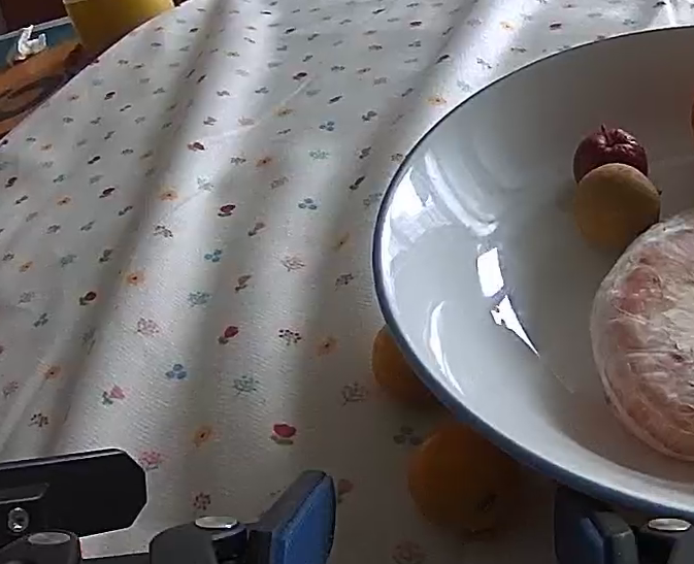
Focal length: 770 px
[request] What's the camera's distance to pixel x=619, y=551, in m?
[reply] Looks like 0.09 metres.
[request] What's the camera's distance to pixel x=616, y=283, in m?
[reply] Looks like 0.18 metres.
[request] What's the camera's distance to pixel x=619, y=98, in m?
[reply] Looks like 0.25 metres.
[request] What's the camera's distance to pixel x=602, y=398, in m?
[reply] Looks like 0.18 metres.
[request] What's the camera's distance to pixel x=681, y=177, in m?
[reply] Looks like 0.23 metres.
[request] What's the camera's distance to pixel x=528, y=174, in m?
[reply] Looks like 0.25 metres.
